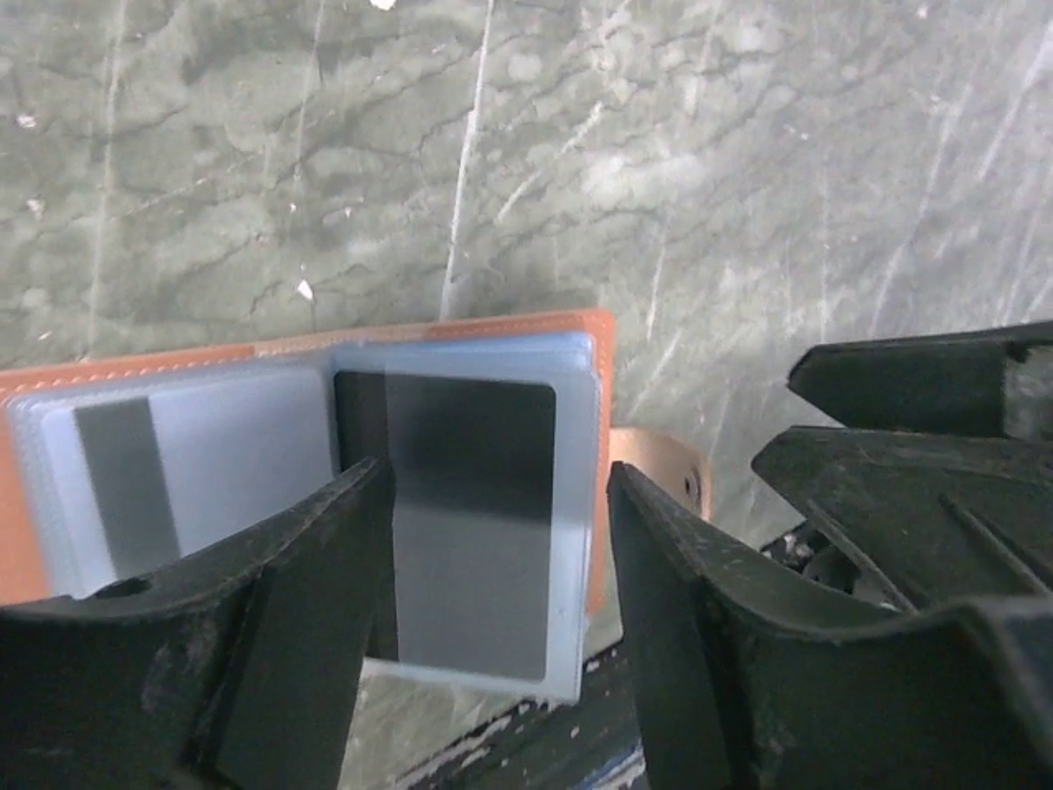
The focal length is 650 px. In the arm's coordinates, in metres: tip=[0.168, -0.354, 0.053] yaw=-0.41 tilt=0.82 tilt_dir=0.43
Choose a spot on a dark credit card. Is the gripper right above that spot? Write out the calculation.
Dark credit card: pixel (477, 494)
Where the gripper would land: (530, 480)
Gap right in the picture ≈ -0.009 m
Gap up in the picture ≈ -0.004 m
Picture right, in the arm's axes = (cos(yaw), sin(yaw)) = (cos(-0.41), sin(-0.41)) = (0.917, -0.399)
Picture up, in the arm's axes = (-sin(yaw), cos(yaw)) = (0.399, 0.917)
Move = gap right × picture right + gap up × picture up = -0.009 × (0.917, -0.399) + (-0.004) × (0.399, 0.917) = (-0.010, 0.000) m
Goal = tip + move = (0.168, -0.354) + (-0.010, 0.000) = (0.158, -0.354) m
Length of the move = √((-0.010)² + 0.000²) = 0.010 m
Lined up (within 0.02 m)? 0.010 < 0.02, so yes
